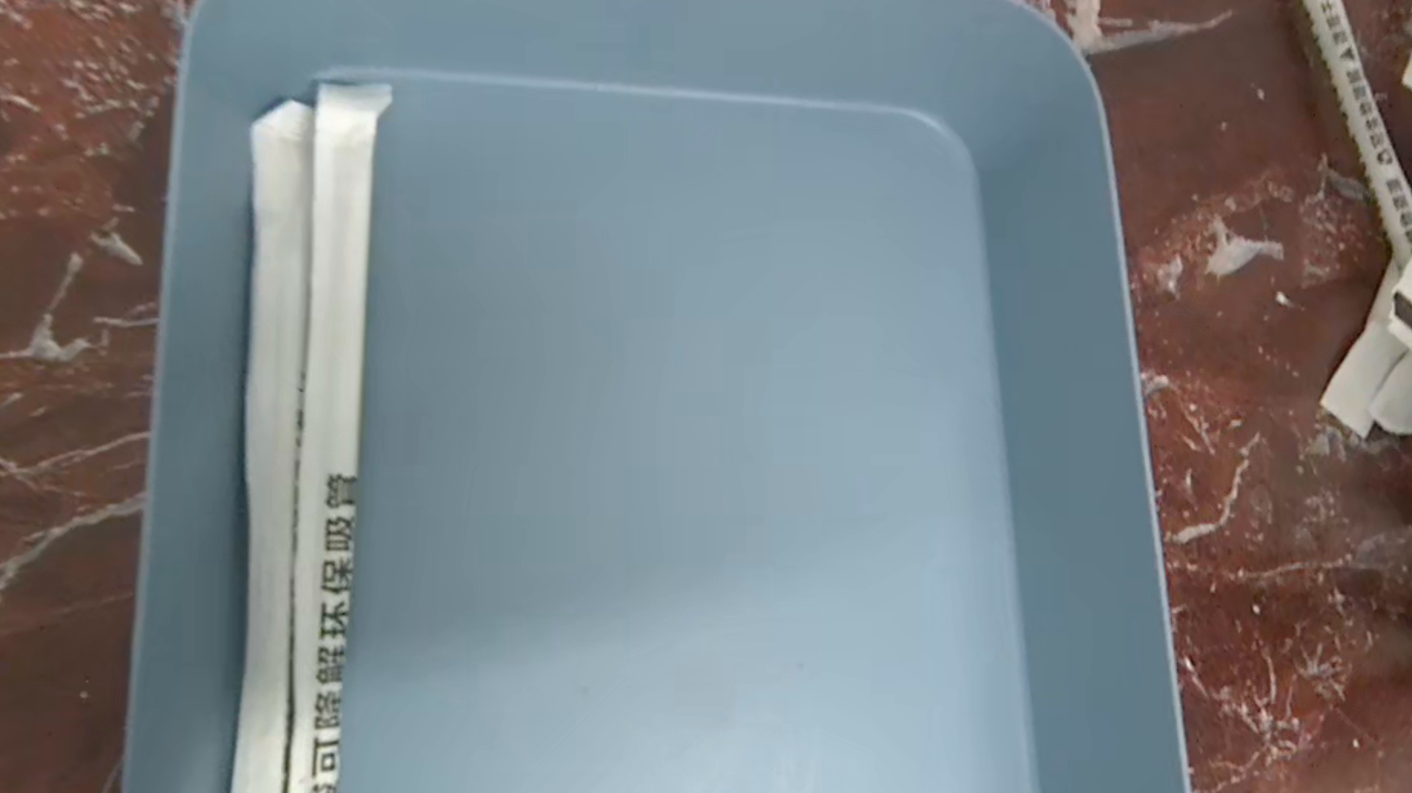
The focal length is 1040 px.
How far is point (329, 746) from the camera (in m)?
0.190
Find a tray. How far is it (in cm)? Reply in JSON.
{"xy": [761, 673], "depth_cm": 21.7}
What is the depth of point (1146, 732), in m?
0.202
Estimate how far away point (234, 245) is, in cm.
20.1
